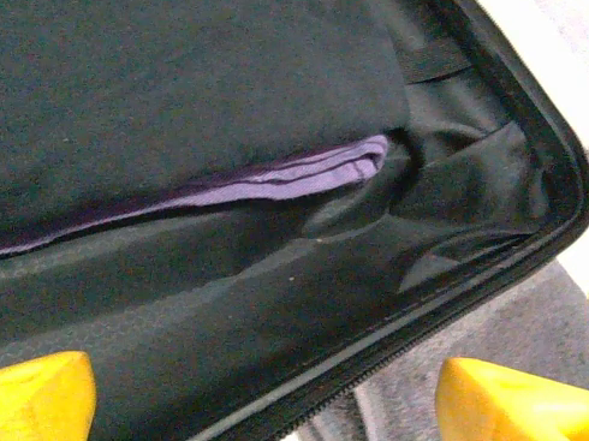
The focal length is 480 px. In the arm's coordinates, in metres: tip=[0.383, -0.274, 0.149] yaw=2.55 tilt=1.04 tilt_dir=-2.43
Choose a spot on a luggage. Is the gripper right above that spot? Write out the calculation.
Luggage: at (222, 320)
Where the gripper would land: (146, 427)
Gap right in the picture ≈ 0.032 m
Gap up in the picture ≈ 0.048 m
Picture right, in the arm's axes = (cos(yaw), sin(yaw)) = (cos(2.55), sin(2.55)) = (-0.830, 0.558)
Picture up, in the arm's axes = (-sin(yaw), cos(yaw)) = (-0.558, -0.830)
Move = gap right × picture right + gap up × picture up = 0.032 × (-0.830, 0.558) + 0.048 × (-0.558, -0.830) = (-0.053, -0.022) m
New position = tip + move = (0.383, -0.274) + (-0.053, -0.022) = (0.330, -0.296) m
Distance to move = √((-0.053)² + (-0.022)²) = 0.057 m
Lined up (within 0.02 m)? 0.057 ≥ 0.02, so no
